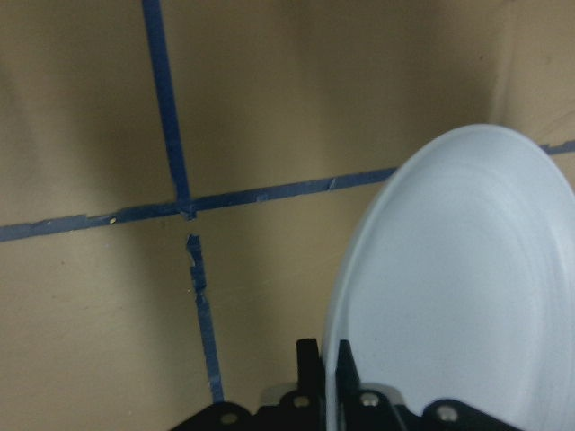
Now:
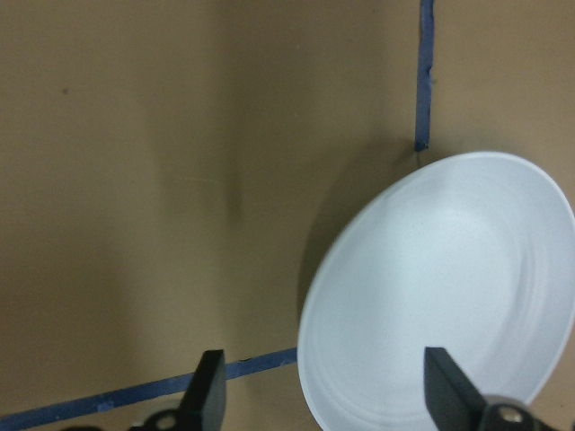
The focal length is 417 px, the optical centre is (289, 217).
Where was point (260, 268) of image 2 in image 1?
[378, 98]
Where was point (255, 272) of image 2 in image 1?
[374, 101]
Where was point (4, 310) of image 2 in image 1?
[202, 117]
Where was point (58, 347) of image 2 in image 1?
[236, 149]
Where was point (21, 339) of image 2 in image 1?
[212, 141]
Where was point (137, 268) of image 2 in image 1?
[291, 91]
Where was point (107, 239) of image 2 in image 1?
[272, 66]
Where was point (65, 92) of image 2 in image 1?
out of view
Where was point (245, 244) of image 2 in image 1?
[368, 77]
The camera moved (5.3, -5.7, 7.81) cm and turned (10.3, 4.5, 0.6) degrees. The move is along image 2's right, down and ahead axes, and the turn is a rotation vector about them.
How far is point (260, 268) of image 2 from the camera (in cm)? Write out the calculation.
Match in image 1: (378, 98)
Lens distortion: small
With the camera's turn undone = (378, 98) rotated by (-10.3, -4.5, -0.6) degrees = (341, 176)
Disparity in y = 176 − 268 = -92 px
Pixels from centre = 176 − 217 = -41 px
Depth = (focal length × move down − pixels from centre × move ahead) ÷ disparity = (417 × (-5.7) − (-41) × 7.81) ÷ (-92) = (-2376.9 − (-320.21)) ÷ (-92) = -2056.69 ÷ (-92) = 22.4 cm
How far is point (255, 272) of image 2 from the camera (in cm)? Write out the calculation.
Match in image 1: (374, 101)
Lens distortion: small
With the camera's turn undone = (374, 101) rotated by (-10.3, -4.5, -0.6) degrees = (337, 179)
Disparity in y = 179 − 272 = -93 px
Pixels from centre = 179 − 217 = -38 px
Depth = (focal length × move down − pixels from centre × move ahead) ÷ disparity = (417 × (-5.7) − (-38) × 7.81) ÷ (-93) = (-2376.9 − (-296.78)) ÷ (-93) = -2080.12 ÷ (-93) = 22.4 cm
